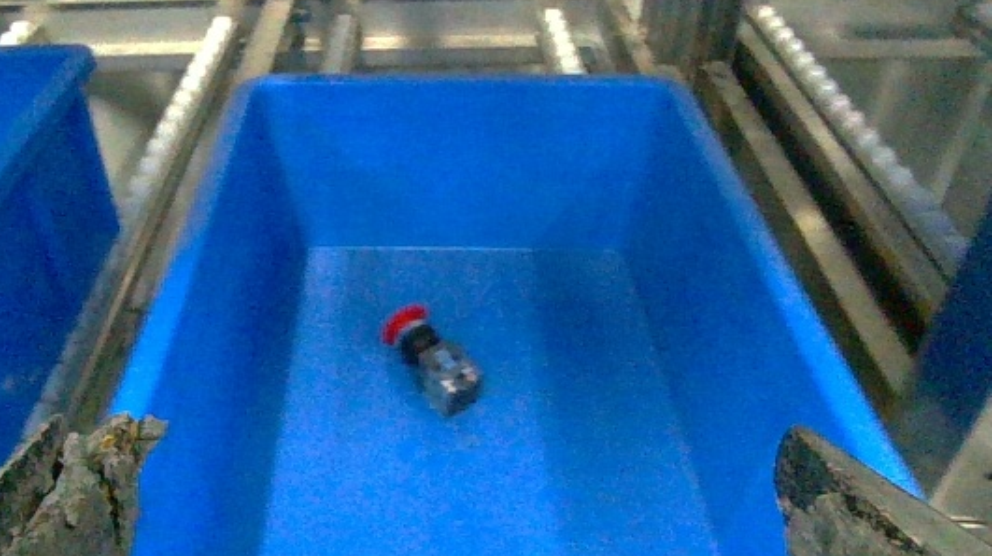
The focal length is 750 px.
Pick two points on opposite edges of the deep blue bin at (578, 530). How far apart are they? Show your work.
Real size ≈ 34.7 cm
Opposite edges: (120, 395), (860, 395)
Apparent size = 860 - 120 = 740 px
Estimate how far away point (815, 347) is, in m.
0.367
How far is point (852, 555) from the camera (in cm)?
8.3
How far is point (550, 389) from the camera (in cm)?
55.7
